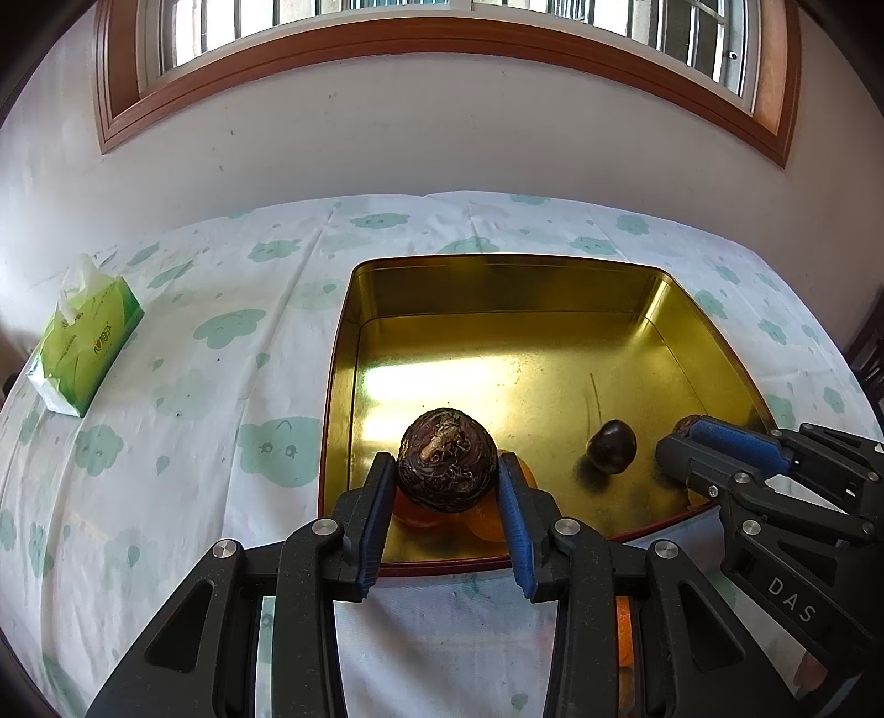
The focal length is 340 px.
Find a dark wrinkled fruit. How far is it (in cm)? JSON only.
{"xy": [447, 464], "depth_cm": 10.7}
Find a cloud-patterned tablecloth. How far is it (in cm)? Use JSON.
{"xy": [182, 386], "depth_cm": 19.3}
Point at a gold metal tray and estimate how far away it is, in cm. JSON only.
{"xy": [498, 288], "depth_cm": 22.9}
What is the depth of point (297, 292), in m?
0.263
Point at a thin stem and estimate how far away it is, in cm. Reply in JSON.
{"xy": [596, 397], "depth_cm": 19.9}
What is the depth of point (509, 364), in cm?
21.5
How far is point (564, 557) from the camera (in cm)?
6.8
